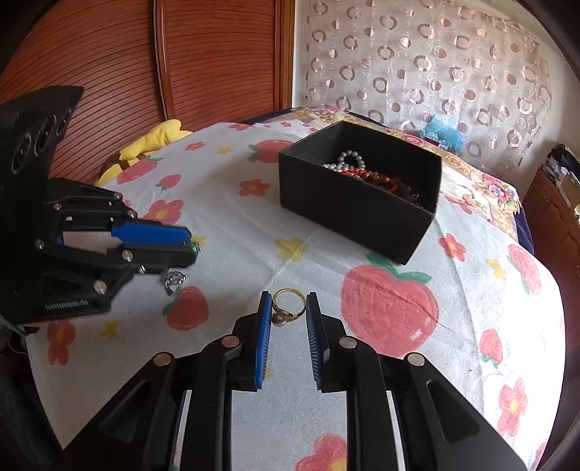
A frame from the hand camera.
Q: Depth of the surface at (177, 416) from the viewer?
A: 0.051 m
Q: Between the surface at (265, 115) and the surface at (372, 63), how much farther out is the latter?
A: 0.277 m
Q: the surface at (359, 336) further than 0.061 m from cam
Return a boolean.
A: true
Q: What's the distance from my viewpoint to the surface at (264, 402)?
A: 0.103 m
